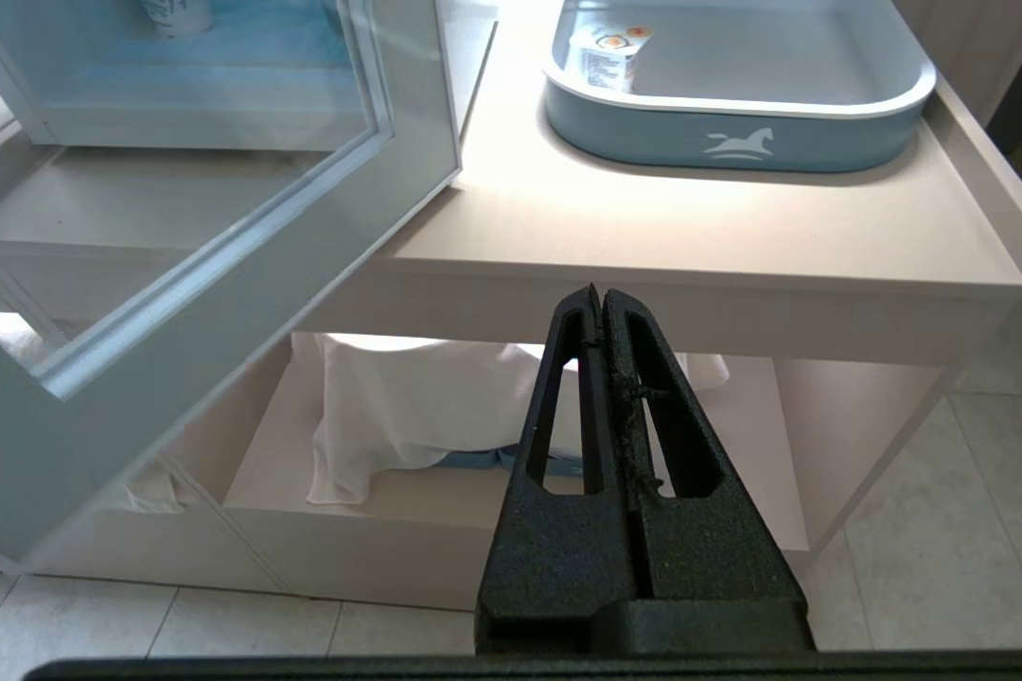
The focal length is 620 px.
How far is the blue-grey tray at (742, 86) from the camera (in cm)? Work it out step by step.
Real span ≈ 32.2 cm
Opposite edges: (548, 86), (934, 86)
Apparent span = 934 - 548 = 386 px
Depth = focal length · real span / apparent span = 620 · 32.2 / 386 = 51.7 cm
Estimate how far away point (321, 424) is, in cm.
90.4
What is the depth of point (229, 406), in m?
0.876
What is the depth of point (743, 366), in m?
1.011
